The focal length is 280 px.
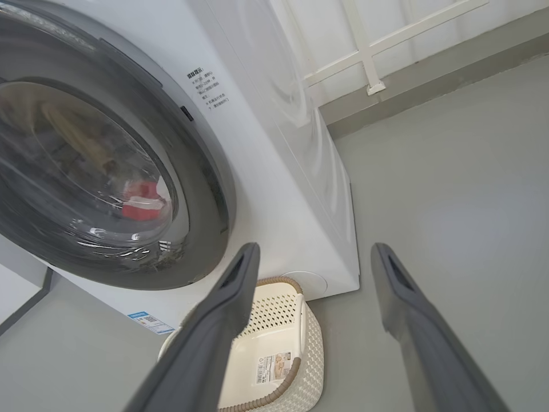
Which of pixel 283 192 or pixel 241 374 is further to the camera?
pixel 241 374

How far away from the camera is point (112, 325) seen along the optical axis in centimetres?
99.7

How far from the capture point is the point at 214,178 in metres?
0.364

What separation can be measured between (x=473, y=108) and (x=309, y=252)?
781 mm

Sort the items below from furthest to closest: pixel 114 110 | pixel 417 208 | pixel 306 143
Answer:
pixel 417 208 → pixel 306 143 → pixel 114 110

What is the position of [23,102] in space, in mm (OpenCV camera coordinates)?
(-319, -131, 389)

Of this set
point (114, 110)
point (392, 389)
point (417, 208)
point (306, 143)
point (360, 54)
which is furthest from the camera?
point (360, 54)

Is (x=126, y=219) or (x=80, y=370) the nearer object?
(x=126, y=219)

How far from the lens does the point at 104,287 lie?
2.124 ft

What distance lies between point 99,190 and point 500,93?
1.132 m

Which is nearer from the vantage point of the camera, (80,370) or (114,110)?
(114,110)

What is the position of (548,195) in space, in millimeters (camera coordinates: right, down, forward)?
(549, -25, 499)

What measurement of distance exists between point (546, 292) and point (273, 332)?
0.513 meters

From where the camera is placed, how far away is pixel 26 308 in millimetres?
1507

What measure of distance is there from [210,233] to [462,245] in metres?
0.487

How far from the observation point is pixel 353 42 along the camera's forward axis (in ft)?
3.669

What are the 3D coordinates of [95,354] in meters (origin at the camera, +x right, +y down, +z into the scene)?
(-0.579, 0.481, 0.920)

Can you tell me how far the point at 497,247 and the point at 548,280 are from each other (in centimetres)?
10.1

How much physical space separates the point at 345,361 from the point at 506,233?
398 mm

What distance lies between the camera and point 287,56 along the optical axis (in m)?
0.635

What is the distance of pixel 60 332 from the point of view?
1.164 metres

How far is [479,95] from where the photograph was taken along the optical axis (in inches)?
34.64

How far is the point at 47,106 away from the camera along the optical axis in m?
0.393
